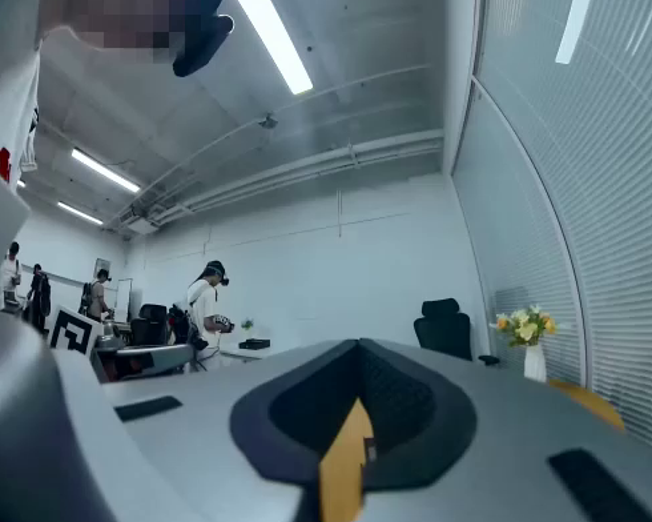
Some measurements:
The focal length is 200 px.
Which would the camera see as farther away: the black chair at (445, 326) or the spot at pixel (314, 338)?
spot at pixel (314, 338)
Which would the camera see as farther away: the spot at pixel (427, 244) or the spot at pixel (318, 273)?
spot at pixel (318, 273)
Which would the camera see as farther away: the spot at pixel (214, 112) or the spot at pixel (419, 69)?
spot at pixel (214, 112)
distance from camera to the spot at pixel (276, 333), in feet? Round it.
8
